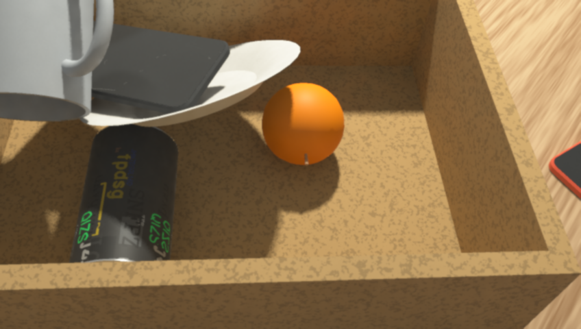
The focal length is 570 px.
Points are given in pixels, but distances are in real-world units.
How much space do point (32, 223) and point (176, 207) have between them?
0.362 ft

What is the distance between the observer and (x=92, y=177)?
400mm

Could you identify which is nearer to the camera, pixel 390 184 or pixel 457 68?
pixel 457 68

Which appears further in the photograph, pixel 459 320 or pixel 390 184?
pixel 390 184

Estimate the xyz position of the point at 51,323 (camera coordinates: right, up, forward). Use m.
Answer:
(-0.137, -0.091, 0.324)

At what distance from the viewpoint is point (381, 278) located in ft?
0.988

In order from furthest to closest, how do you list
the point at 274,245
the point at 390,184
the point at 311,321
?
the point at 390,184, the point at 274,245, the point at 311,321

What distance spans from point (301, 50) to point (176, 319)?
1.004ft

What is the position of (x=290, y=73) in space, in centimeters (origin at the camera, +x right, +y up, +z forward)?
(0.0, 8.9, 55.6)

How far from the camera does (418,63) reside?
54.9 cm

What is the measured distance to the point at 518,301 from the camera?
0.337 meters

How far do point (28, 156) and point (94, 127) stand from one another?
0.193 feet

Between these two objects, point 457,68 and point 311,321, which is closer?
point 311,321

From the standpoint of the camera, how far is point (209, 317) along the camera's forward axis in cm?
32.9

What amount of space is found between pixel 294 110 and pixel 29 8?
19.5 cm

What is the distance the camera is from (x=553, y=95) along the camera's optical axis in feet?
1.846

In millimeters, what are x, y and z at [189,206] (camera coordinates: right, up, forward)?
(-82, -34, 458)

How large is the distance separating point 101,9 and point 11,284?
0.165m

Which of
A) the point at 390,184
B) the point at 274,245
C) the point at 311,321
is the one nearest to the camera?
the point at 311,321

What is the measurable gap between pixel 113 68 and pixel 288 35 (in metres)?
0.175

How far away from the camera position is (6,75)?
33.6cm

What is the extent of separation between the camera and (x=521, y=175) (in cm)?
34.8

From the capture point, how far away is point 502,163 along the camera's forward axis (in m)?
0.373
